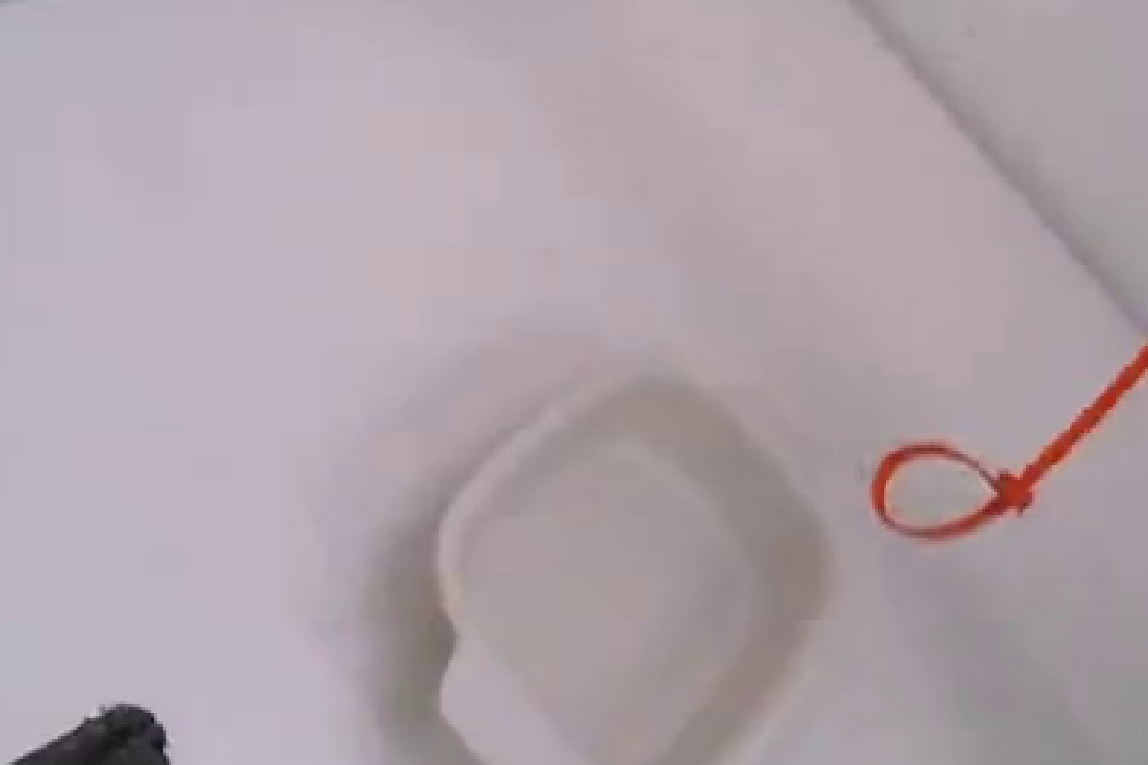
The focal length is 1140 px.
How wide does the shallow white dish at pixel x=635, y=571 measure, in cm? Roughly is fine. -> 15 centimeters
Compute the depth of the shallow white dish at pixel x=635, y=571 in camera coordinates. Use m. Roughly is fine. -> 0.48 meters
